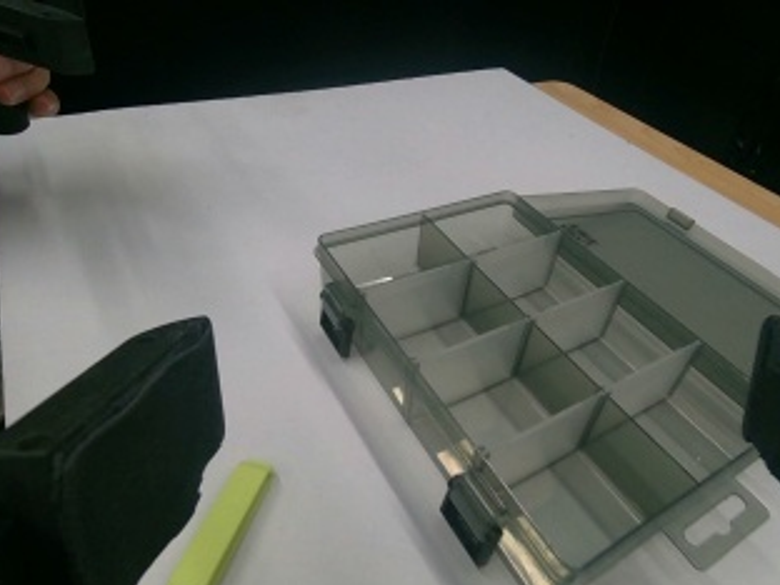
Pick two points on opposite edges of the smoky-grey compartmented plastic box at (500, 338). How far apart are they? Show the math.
Physical span ≈ 22.0 cm
Edges: (335, 233), (759, 502)
Apparent span = √((759 - 335)² + (502 - 233)²) = 502 px
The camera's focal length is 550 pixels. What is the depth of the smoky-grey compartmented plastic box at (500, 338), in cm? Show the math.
Depth = focal length · physical span / apparent span = 550 · 22.0 / 502 = 24.1 cm
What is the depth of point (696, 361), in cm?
25.7
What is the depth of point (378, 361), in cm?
25.3
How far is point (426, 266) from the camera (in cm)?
31.9
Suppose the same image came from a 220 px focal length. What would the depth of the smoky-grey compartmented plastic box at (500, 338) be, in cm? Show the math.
Depth = focal length · physical span / apparent span = 220 · 22.0 / 502 = 9.6 cm
